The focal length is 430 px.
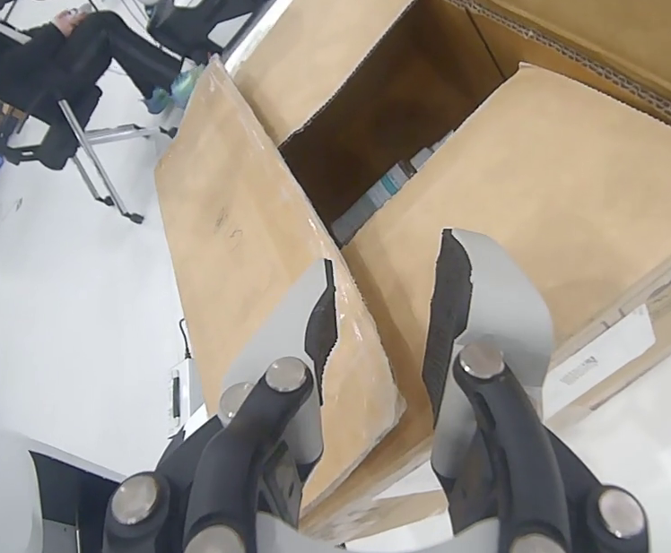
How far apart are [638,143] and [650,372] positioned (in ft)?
0.548

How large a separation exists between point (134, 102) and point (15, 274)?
166.4cm

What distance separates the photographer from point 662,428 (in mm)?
214

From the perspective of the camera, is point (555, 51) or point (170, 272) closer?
point (555, 51)

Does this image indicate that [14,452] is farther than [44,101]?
No

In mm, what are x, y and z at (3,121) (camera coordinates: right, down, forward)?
(-3055, -1421, 4131)

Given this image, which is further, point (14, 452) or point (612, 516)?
point (14, 452)

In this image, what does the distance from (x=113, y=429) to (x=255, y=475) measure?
2.203 m

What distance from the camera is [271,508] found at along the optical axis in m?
0.072

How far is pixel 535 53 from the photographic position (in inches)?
6.84

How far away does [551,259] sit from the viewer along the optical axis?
0.135m

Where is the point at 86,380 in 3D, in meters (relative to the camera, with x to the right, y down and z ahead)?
(-1.216, 0.510, 2.228)

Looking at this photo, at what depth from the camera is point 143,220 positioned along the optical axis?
2266 millimetres

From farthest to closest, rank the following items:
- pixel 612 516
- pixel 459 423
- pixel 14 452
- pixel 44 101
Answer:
pixel 44 101
pixel 14 452
pixel 459 423
pixel 612 516

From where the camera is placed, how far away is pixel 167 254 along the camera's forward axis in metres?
2.038

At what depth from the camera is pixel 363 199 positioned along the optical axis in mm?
370

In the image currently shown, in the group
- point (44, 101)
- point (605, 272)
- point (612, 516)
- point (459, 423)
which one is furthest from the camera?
point (44, 101)

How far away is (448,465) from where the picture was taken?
84mm

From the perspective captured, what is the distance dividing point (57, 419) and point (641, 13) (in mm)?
2811

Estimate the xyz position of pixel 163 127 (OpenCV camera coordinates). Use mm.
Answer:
(-922, -795, 2388)

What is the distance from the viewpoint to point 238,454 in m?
0.073

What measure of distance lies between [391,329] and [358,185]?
0.245m

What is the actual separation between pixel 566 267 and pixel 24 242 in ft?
13.557
